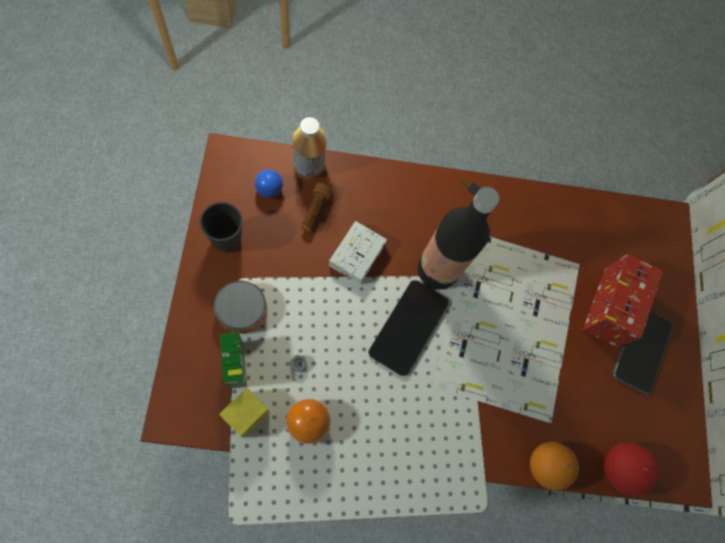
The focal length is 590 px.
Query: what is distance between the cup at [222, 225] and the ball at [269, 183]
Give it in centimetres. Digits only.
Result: 10.9
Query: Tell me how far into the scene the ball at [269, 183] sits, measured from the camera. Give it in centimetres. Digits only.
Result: 102.6
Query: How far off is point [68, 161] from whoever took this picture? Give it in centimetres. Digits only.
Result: 182.1
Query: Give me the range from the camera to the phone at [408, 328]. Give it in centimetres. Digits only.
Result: 100.8
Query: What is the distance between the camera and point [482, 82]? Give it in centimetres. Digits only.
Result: 206.0
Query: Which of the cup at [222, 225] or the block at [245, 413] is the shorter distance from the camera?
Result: block
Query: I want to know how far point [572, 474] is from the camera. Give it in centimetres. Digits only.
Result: 90.5
